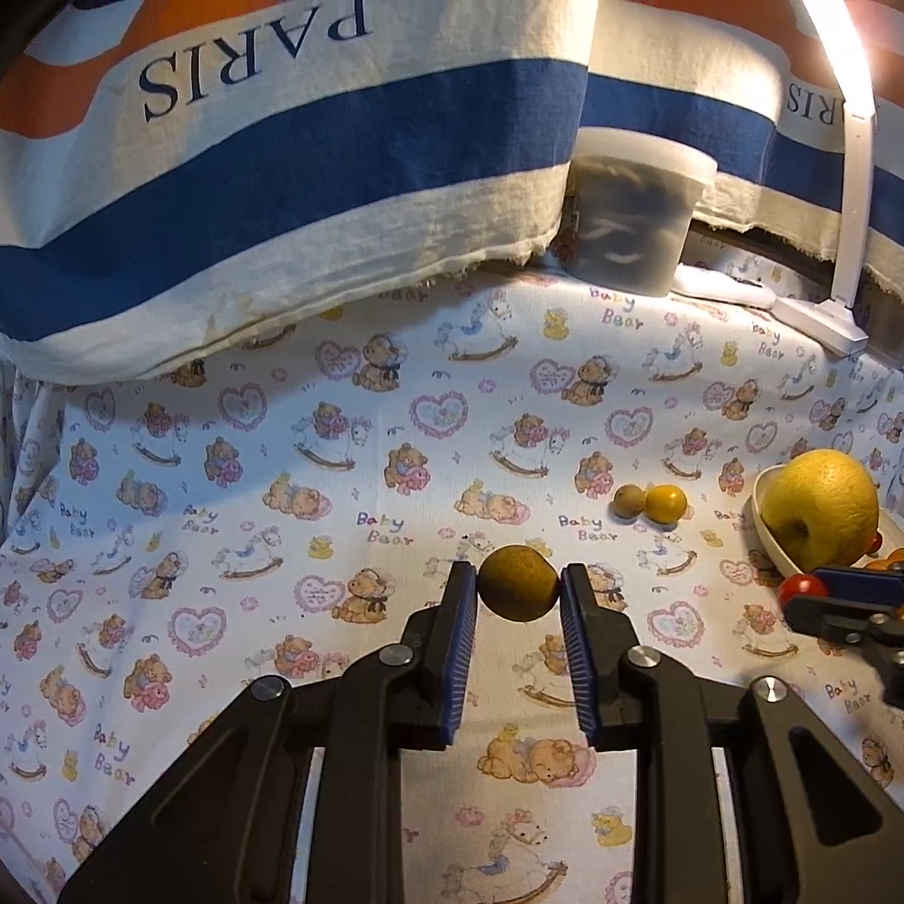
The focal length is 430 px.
the green-brown round fruit @ column 517, row 582 est. width: 2.4 cm
Euclidean the bear-print cloth @ column 258, row 510–the small yellow fruit @ column 667, row 503: 27.8 cm
the small yellow fruit @ column 667, row 503 distance from viewpoint: 28.2 cm
